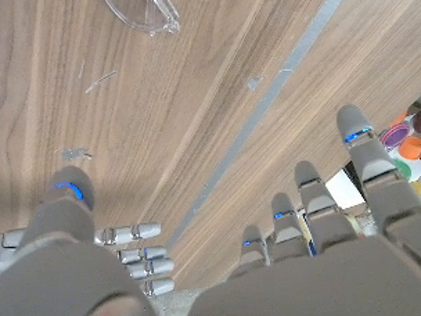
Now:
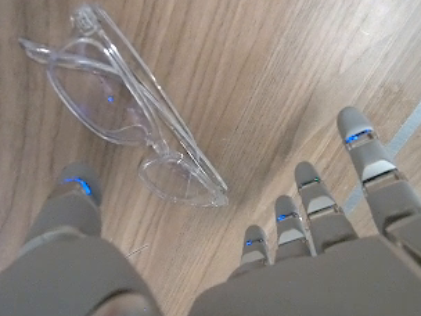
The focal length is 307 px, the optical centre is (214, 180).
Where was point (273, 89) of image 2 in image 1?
out of view
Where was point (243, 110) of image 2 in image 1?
out of view
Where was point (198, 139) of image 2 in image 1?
out of view
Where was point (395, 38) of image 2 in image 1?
out of view
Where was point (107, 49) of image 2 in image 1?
out of view
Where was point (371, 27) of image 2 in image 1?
out of view
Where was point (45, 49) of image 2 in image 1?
out of view
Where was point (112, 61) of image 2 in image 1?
out of view
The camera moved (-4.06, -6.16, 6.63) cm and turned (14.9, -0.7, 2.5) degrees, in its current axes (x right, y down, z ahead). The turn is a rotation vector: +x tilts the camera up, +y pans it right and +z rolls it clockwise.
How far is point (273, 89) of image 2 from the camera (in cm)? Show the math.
In image 1: out of view, so can't triangulate
Estimated depth ≈ 20.3 cm
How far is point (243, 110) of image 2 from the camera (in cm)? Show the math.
In image 1: out of view, so can't triangulate
Estimated depth ≈ 20.5 cm
